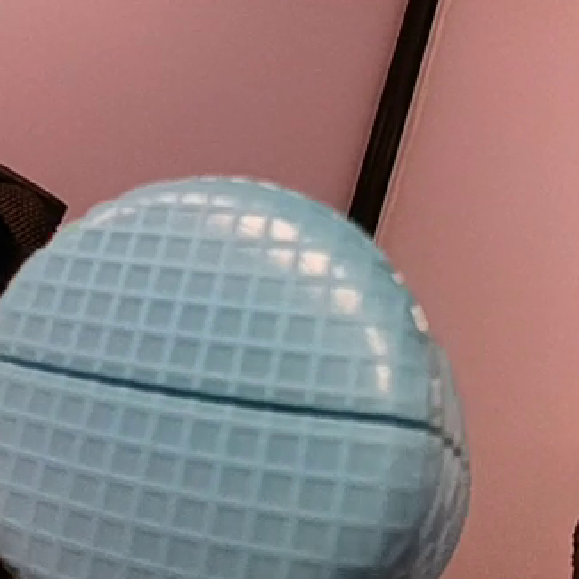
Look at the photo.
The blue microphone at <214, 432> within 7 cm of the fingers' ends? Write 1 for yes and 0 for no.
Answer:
1
